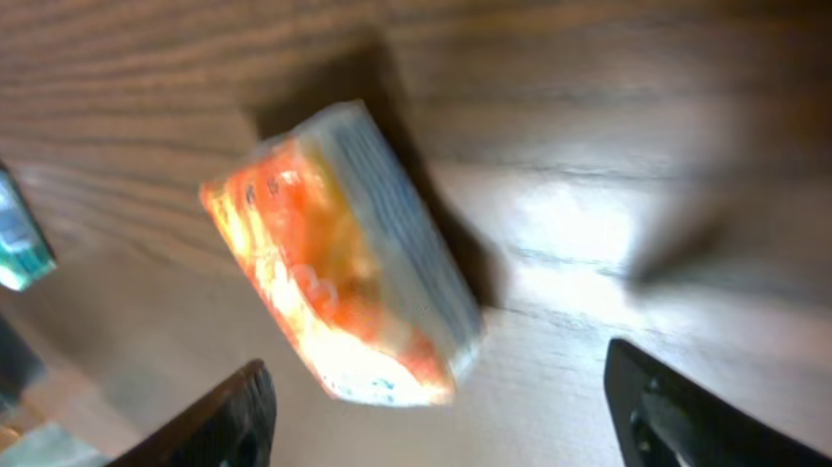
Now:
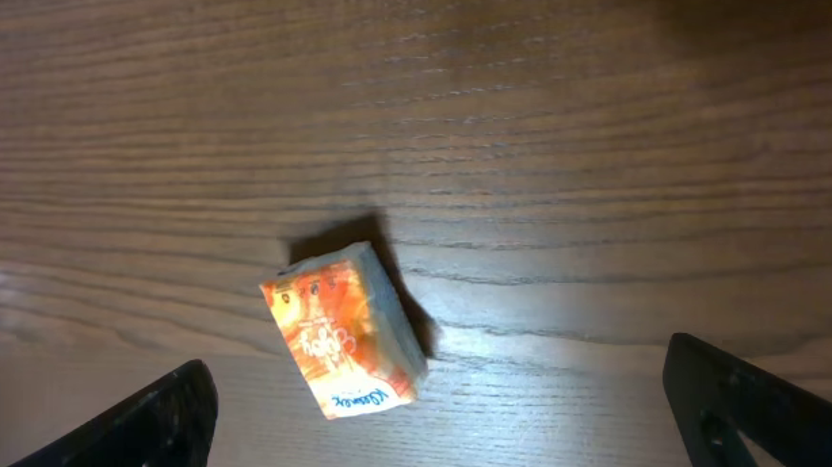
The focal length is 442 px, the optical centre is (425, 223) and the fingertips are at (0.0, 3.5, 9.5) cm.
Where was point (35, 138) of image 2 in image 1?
out of view
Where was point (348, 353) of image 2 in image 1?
[320, 308]
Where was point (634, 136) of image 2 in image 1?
out of view
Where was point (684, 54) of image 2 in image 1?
out of view
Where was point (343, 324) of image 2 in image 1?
[306, 257]
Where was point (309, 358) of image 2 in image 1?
[276, 307]
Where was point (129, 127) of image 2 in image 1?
out of view
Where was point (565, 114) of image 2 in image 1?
out of view
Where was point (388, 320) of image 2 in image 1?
[403, 248]
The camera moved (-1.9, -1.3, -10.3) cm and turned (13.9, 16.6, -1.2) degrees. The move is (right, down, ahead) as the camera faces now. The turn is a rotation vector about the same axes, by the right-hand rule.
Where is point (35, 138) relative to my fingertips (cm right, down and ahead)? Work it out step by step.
Same point in image 1: out of view, so can't triangulate
Estimated depth ≈ 23.4 cm
Right of the camera ≈ -20.9 cm
Down from the camera ≈ -4.6 cm
Offset = (right, down, depth) - fingertips = (-20.9, -4.6, 23.4) - (0.0, 3.5, 9.5) = (-20.9, -8.1, 13.9) cm
If I closed now, would that point be between the fingertips? no
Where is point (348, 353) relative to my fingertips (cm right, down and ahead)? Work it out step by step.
Same point in image 1: (320, 308)
Lens distortion: small
Without the rotation = (320, 308) rotated by (-13.9, -16.6, 1.2) degrees = (149, 443)
Disparity in x = 149 - 348 = -199 px
Pixels from centre = 149 - 425 = -276 px
Depth = (focal length × move right - pixels from centre × move ahead) / disparity = (442 × (-1.9) - (-276) × (-10.3)) / (-199) = (-839.8 - 2842.8) / (-199) = -3682.6 / (-199) = 18.5 cm
Right of the camera = (x - centre x) × depth / focal length = (348 - 425) × 18.5 / 442 = -3.2 cm
Down from the camera = (y - centre y) × depth / focal length = (353 - 223) × 18.5 / 442 = 5.4 cm
Offset = (right, down, depth) - fingertips = (-3.2, 5.4, 18.5) - (0.0, 3.5, 9.5) = (-3.2, 1.9, 9.0) cm
If I closed now, would that point be between the fingertips? no
